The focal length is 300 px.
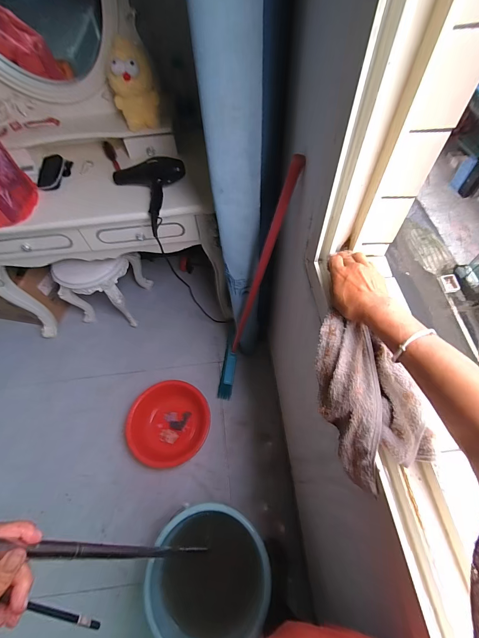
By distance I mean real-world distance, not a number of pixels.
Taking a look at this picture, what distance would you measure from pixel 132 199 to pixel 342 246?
749 millimetres

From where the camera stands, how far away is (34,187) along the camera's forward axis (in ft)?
3.288

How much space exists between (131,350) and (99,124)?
98.5cm

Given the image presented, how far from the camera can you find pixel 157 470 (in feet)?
4.046

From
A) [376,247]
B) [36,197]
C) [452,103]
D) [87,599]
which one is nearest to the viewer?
[452,103]

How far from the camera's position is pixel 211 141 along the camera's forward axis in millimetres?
582

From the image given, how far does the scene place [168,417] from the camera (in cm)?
133.1

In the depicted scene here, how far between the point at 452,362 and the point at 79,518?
1.385m

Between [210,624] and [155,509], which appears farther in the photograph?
[155,509]

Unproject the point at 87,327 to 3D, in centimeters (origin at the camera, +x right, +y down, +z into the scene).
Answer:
(-79.6, 4.3, 154.4)

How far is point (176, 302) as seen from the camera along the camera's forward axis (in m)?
1.632

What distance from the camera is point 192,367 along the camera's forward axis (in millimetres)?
1476

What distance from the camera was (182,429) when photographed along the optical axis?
4.219ft

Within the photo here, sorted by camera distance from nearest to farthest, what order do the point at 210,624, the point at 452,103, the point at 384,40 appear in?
the point at 384,40 → the point at 452,103 → the point at 210,624

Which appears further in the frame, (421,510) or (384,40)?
(421,510)

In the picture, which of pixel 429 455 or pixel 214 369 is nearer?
pixel 429 455

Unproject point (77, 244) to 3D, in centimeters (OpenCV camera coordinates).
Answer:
(-58.2, -26.7, 106.3)

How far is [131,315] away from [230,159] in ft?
3.705

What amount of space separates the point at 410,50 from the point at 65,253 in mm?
1152

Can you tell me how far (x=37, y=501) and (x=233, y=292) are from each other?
45.83 inches

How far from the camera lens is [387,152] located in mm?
388

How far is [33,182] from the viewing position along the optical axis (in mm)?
1012

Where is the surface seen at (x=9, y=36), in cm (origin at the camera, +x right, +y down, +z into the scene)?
(-86.0, -105.8, 110.5)
